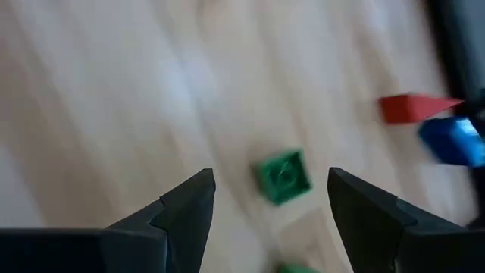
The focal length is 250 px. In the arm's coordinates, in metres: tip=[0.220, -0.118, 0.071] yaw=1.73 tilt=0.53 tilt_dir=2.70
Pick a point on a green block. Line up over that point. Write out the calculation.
Green block: pixel (282, 175)
Spot straight below the gripper: (226, 171)
Offset right in the picture ≈ 0.035 m
Offset up in the picture ≈ -0.003 m
Picture right, in the arm's axes = (cos(yaw), sin(yaw)) = (cos(1.73), sin(1.73)) = (-0.159, 0.987)
Picture up, in the arm's axes = (-sin(yaw), cos(yaw)) = (-0.987, -0.159)
Move = offset right × picture right + offset up × picture up = 0.035 × (-0.159, 0.987) + (-0.003) × (-0.987, -0.159) = (-0.003, 0.035) m
Goal = tip + move = (0.220, -0.118) + (-0.003, 0.035) = (0.217, -0.083) m
Length of the move = √((-0.003)² + 0.035²) = 0.035 m
Lined up already (within 0.02 m)? 0.035 ≥ 0.02, so no
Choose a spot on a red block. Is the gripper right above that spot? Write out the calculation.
Red block: pixel (406, 108)
Spot straight below the gripper: (226, 171)
Offset right in the picture ≈ 0.148 m
Offset up in the picture ≈ 0.051 m
Picture right, in the arm's axes = (cos(yaw), sin(yaw)) = (cos(1.73), sin(1.73)) = (-0.159, 0.987)
Picture up, in the arm's axes = (-sin(yaw), cos(yaw)) = (-0.987, -0.159)
Move = offset right × picture right + offset up × picture up = 0.148 × (-0.159, 0.987) + 0.051 × (-0.987, -0.159) = (-0.074, 0.138) m
Goal = tip + move = (0.220, -0.118) + (-0.074, 0.138) = (0.146, 0.020) m
Length of the move = √((-0.074)² + 0.138²) = 0.157 m
Lined up (within 0.02 m)? 0.157 ≥ 0.02, so no
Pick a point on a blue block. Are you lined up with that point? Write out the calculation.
Blue block: pixel (449, 133)
Spot straight below the gripper: (226, 171)
Offset right in the picture ≈ 0.194 m
Offset up in the picture ≈ 0.032 m
Picture right, in the arm's axes = (cos(yaw), sin(yaw)) = (cos(1.73), sin(1.73)) = (-0.159, 0.987)
Picture up, in the arm's axes = (-sin(yaw), cos(yaw)) = (-0.987, -0.159)
Move = offset right × picture right + offset up × picture up = 0.194 × (-0.159, 0.987) + 0.032 × (-0.987, -0.159) = (-0.062, 0.186) m
Goal = tip + move = (0.220, -0.118) + (-0.062, 0.186) = (0.158, 0.068) m
Length of the move = √((-0.062)² + 0.186²) = 0.196 m
Lined up (within 0.02 m)? 0.196 ≥ 0.02, so no
